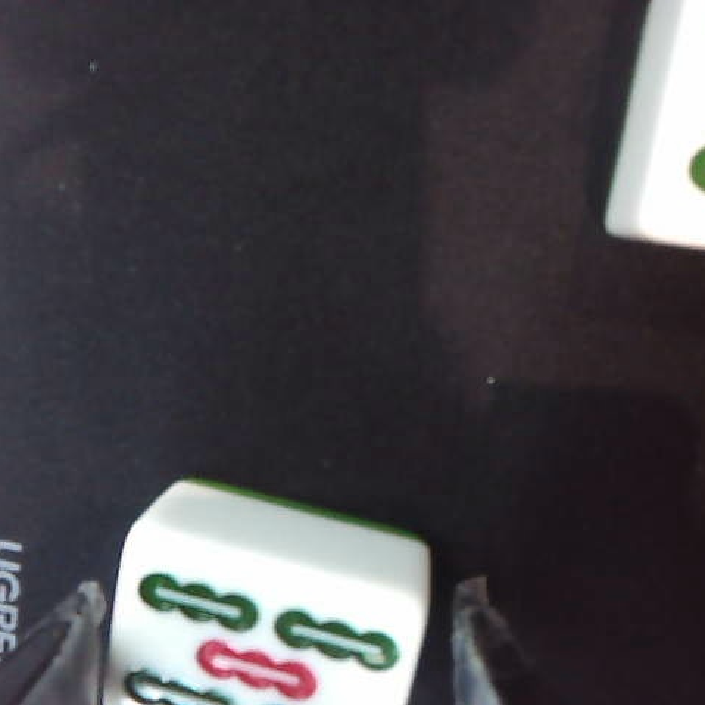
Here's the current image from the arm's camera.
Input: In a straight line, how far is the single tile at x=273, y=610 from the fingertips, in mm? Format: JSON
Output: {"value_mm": 4}
